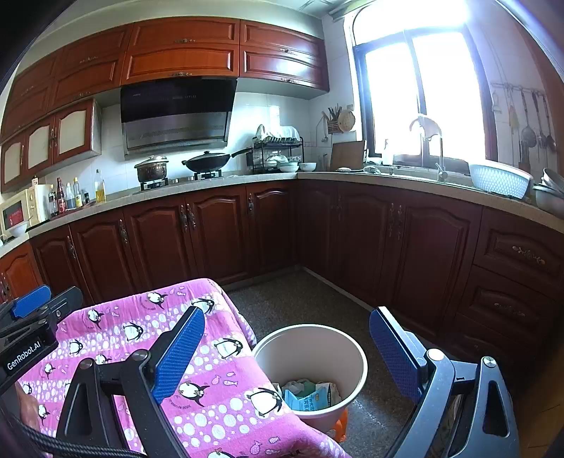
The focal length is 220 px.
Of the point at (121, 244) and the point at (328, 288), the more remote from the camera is the point at (328, 288).
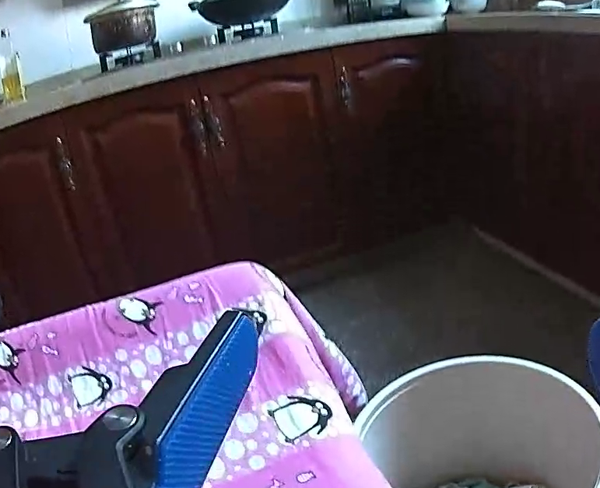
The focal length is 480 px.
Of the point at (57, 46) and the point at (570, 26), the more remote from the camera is the point at (57, 46).
